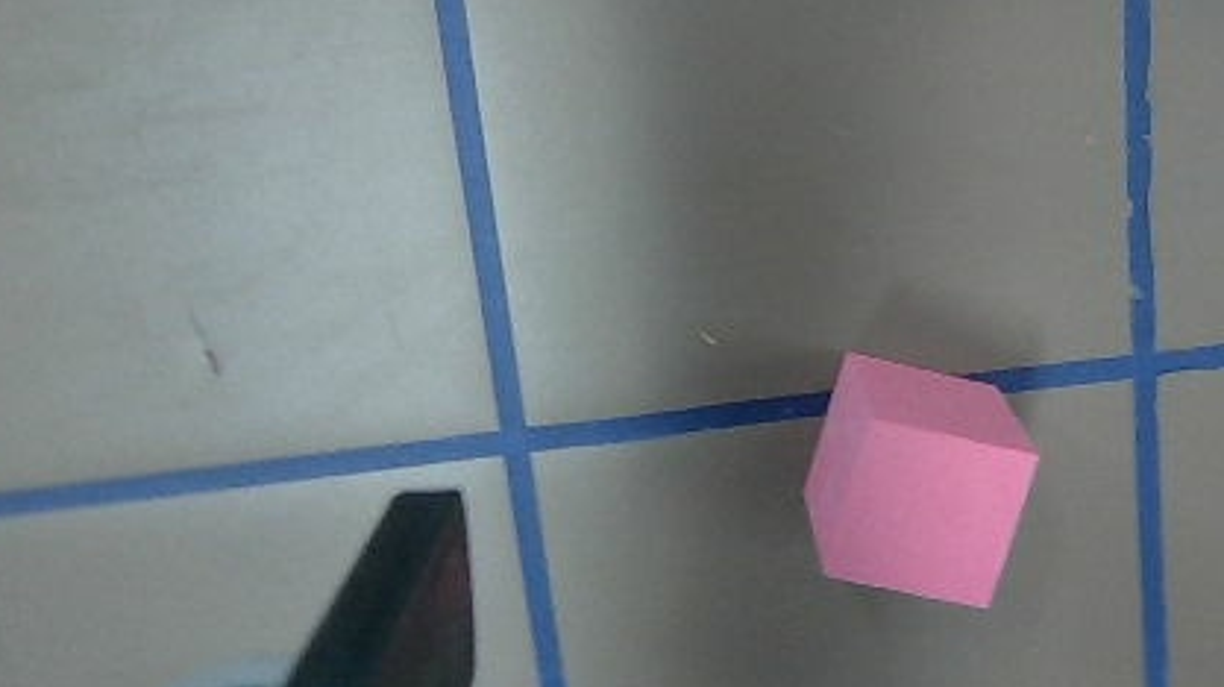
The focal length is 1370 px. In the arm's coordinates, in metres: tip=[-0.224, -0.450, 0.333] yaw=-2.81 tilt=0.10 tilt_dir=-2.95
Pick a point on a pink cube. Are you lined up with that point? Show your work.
Pink cube: pixel (923, 468)
Going straight down, the gripper lands at: (745, 84)
Offset right in the picture ≈ 0.053 m
Offset up in the picture ≈ -0.121 m
Picture right, in the arm's axes = (cos(yaw), sin(yaw)) = (cos(-2.81), sin(-2.81)) = (-0.946, -0.326)
Picture up, in the arm's axes = (-sin(yaw), cos(yaw)) = (0.326, -0.946)
Move = offset right × picture right + offset up × picture up = 0.053 × (-0.946, -0.326) + (-0.121) × (0.326, -0.946) = (-0.090, 0.097) m
New position = tip + move = (-0.224, -0.450) + (-0.090, 0.097) = (-0.314, -0.353) m
Length of the move = √((-0.090)² + 0.097²) = 0.132 m
Lined up (within 0.02 m)? 0.132 ≥ 0.02, so no
